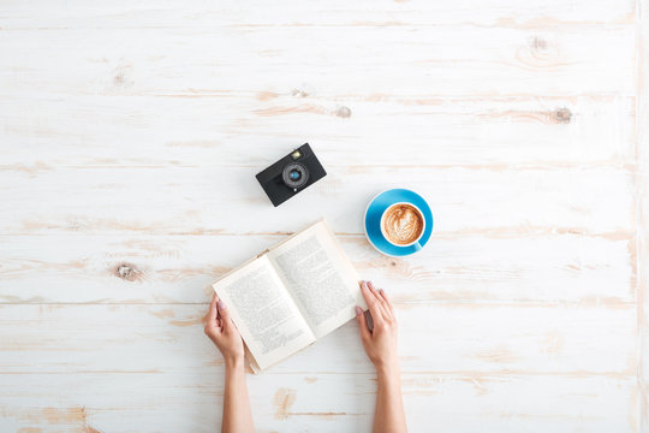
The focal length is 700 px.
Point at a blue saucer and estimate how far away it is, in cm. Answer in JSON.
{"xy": [379, 212], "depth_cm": 142.1}
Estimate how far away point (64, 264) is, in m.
1.47
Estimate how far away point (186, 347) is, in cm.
146.3
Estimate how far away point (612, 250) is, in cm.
146.5
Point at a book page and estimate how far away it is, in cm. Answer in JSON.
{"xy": [319, 278], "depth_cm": 143.4}
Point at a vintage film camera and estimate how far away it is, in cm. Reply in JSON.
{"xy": [291, 175], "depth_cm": 141.9}
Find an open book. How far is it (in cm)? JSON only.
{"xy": [291, 295], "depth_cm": 143.8}
